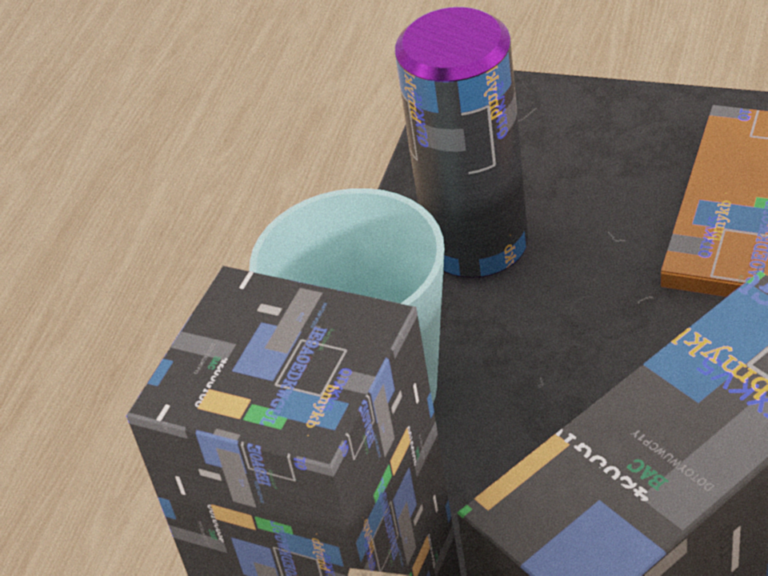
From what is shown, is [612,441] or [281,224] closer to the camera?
[612,441]

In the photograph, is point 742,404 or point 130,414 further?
point 742,404

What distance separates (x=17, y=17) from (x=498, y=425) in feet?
6.511

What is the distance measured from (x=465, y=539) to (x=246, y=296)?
0.127m

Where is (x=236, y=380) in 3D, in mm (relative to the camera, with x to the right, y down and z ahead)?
(-47, 30, 506)

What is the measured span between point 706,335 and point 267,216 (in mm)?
1546

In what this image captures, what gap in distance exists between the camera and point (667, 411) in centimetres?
58.9

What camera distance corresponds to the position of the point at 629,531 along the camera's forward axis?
21.83 inches

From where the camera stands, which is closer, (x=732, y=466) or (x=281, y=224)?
(x=732, y=466)

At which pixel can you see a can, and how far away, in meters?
[465, 136], 0.722 meters

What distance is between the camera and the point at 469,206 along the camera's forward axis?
753 millimetres

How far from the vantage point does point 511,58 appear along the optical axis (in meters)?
0.718

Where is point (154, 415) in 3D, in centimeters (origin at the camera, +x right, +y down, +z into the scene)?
(-7.3, 4.1, 50.1)

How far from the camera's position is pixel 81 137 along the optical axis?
2.299 meters

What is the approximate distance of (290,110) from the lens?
7.479ft

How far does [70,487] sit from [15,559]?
4.28 inches

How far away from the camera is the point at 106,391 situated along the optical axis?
76.50 inches

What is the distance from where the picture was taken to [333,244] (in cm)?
72.8
